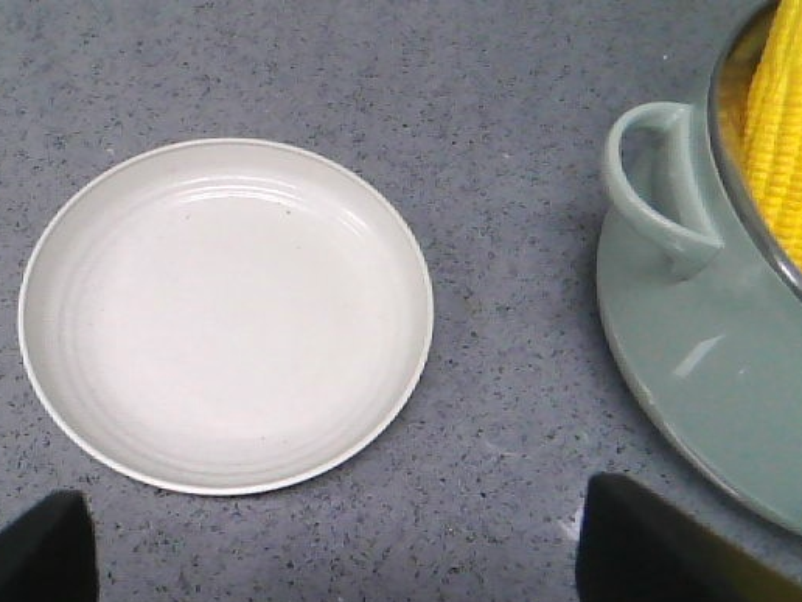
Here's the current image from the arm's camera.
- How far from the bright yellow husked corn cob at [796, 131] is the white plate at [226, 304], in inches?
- about 10.2 in
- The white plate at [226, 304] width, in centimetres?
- about 19.4 cm
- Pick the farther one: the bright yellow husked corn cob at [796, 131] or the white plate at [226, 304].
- the white plate
